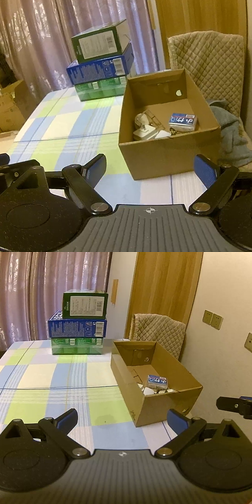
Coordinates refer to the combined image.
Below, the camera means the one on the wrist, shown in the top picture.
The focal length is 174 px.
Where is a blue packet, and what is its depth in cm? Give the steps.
Position in the image: (182, 121)
Edge pixels: (168, 121), (195, 123)
Size in the image = sqrt((195 - 168)^2 + (123 - 121)^2) = 27 px
Physical size: about 8.2 cm
Distance = focal length * physical size / size in the image = 174 * 8.2 / 27 = 52.8 cm
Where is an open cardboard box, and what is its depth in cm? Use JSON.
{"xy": [169, 159], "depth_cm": 36.8}
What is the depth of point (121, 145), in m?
0.340
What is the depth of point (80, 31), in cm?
145.3
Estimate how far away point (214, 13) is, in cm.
73.8
